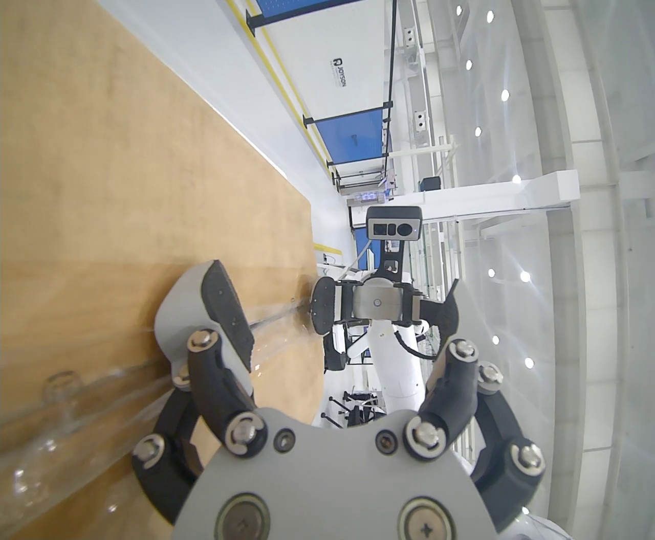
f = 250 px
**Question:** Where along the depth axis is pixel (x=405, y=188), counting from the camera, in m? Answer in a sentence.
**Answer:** Pixel (x=405, y=188) lies at roughly 5.95 m from the camera.

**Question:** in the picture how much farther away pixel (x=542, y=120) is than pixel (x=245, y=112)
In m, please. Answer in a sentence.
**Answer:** Relative to the camera, pixel (x=542, y=120) is deeper than pixel (x=245, y=112) by 3.23 m.

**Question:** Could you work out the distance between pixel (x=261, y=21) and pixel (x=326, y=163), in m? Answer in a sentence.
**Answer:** The actual distance between pixel (x=261, y=21) and pixel (x=326, y=163) is close to 2.61 m.

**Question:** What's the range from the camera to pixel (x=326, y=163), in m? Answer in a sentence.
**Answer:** The depth of pixel (x=326, y=163) is 4.34 m.

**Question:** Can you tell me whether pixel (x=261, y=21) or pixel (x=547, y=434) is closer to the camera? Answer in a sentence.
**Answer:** When pixel (x=261, y=21) and pixel (x=547, y=434) are compared by distance to the camera, the closer is pixel (x=261, y=21).

